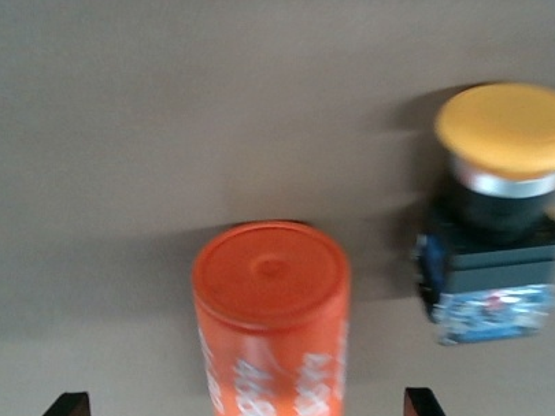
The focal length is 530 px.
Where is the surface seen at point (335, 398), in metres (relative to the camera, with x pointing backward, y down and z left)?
(-0.171, 0.061, -0.018)

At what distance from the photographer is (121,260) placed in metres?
0.18

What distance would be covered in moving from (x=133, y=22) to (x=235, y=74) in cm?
2.9

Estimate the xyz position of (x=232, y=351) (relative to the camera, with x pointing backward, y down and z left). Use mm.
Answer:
(-149, 40, 13)

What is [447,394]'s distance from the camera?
233 mm

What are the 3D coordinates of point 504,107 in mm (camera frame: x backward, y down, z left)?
(-141, -27, -61)

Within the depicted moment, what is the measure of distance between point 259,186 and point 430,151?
54 millimetres

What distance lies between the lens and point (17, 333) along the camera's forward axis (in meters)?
0.19

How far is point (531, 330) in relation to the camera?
172mm

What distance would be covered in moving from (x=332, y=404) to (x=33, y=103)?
0.415 ft

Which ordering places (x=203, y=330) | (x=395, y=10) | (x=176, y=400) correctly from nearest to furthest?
(x=395, y=10) < (x=203, y=330) < (x=176, y=400)

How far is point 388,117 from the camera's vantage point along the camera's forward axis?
0.506 feet

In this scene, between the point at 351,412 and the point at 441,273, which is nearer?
the point at 441,273

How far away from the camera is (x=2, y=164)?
15.5 centimetres

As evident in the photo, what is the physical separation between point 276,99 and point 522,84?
71 mm

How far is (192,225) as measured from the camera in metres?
0.17

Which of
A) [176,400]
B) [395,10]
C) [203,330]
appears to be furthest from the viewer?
[176,400]

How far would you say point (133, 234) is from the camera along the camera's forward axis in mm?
173

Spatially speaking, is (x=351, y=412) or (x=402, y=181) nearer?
(x=402, y=181)

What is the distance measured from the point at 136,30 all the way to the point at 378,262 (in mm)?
109

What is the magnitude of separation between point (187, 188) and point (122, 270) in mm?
41

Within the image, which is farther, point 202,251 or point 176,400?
point 176,400

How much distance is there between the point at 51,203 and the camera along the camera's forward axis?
0.16 m
